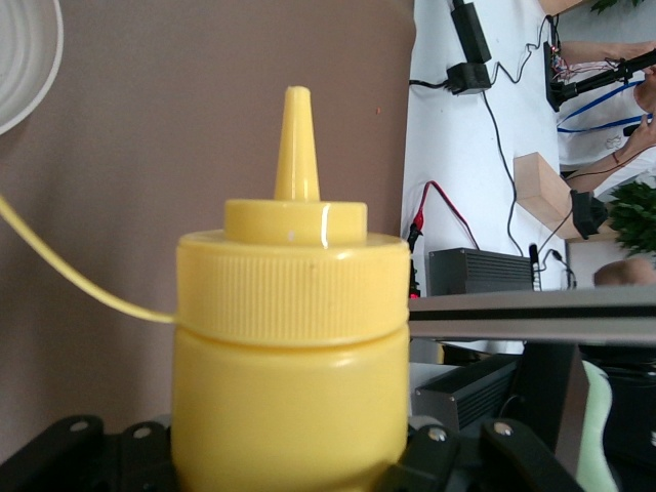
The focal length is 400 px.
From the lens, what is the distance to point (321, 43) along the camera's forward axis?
1.458 ft

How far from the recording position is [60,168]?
25.0 centimetres

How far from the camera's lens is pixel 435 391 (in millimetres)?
460

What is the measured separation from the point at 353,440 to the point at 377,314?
27 mm

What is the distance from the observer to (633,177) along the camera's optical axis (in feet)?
4.309

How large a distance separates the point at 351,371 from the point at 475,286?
0.465m

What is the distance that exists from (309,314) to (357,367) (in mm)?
16

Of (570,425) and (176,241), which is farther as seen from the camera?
(570,425)

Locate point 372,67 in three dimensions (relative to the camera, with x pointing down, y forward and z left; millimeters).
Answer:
(-233, 509, -54)

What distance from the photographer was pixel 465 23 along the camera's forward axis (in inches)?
27.82

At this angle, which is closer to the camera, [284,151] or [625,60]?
[284,151]

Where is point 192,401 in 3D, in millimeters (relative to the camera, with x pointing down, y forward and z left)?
(33, 84, 30)

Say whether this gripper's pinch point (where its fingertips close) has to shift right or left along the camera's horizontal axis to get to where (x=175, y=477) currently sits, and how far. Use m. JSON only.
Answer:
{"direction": "left", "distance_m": 0.024}

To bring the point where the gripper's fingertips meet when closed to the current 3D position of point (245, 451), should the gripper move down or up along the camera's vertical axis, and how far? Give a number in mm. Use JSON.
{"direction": "up", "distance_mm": 19}

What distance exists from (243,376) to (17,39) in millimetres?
272

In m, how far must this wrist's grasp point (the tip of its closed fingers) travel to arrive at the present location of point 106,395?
0.162

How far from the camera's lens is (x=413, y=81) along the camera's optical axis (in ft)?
1.901

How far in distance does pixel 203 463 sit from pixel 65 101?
266mm

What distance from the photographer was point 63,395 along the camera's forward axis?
0.773 ft

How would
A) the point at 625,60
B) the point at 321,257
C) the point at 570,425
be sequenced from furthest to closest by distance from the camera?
the point at 625,60
the point at 570,425
the point at 321,257

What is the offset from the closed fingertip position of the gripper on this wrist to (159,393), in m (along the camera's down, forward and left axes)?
(0.041, 0.111, 0.108)

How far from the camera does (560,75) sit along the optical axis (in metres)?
1.128

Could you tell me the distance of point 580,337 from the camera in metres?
0.297

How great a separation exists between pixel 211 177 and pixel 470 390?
1.235ft

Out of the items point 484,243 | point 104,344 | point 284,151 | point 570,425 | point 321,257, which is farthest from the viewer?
point 484,243

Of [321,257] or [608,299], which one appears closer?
[321,257]

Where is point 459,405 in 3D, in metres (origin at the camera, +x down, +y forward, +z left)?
(0.178, 0.445, -0.146)
